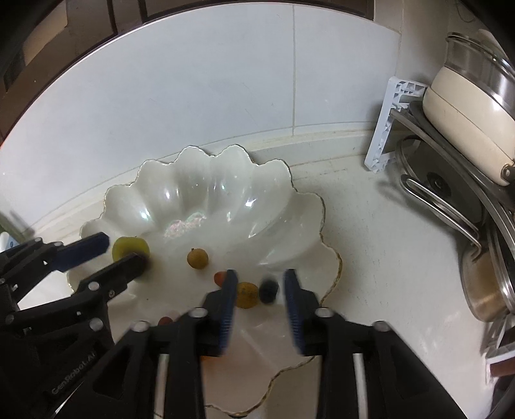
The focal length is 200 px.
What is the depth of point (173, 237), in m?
0.236
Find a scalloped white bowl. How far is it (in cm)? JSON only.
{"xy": [228, 205], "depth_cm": 24.5}
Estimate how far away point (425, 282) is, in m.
0.183
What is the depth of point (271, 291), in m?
0.177
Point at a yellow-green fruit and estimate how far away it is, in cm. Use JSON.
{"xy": [247, 297], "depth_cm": 17.2}
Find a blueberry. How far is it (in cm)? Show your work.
Position in the image: (269, 296)
Edges: (264, 303), (271, 278)
Span in pixels = sqrt((271 - 264)^2 + (303 - 278)^2) = 26 px
Physical span: about 2.5 cm
Depth = focal length * physical span / span in pixels = 200 * 2.5 / 26 = 19.2 cm
